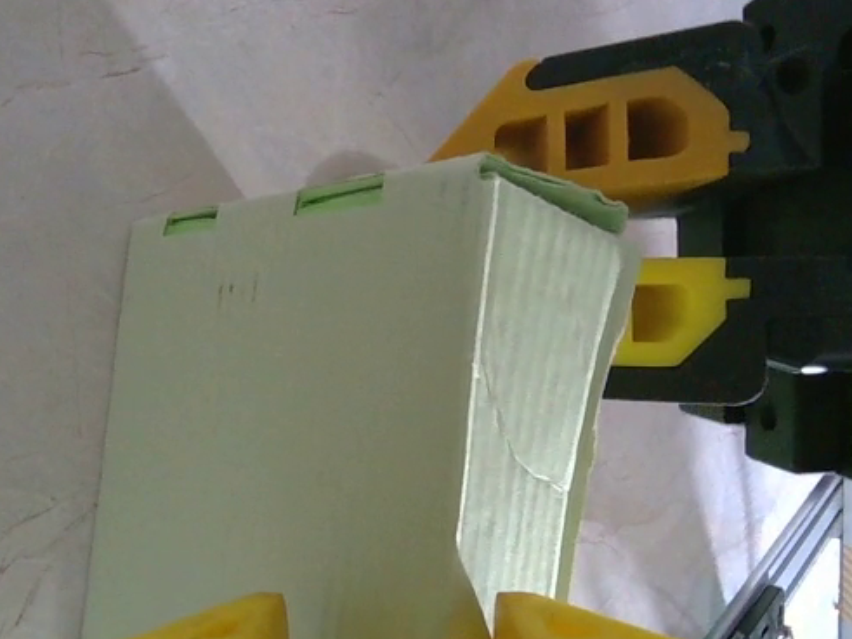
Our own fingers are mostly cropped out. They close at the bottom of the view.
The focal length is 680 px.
What distance along the pointing axis separates the jaws from the box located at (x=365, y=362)? A rough figure will do.
2 cm

what correction lines the end effector up with the box? horizontal and vertical
A: left by 0 cm, up by 3 cm
B: left by 0 cm, down by 3 cm
A

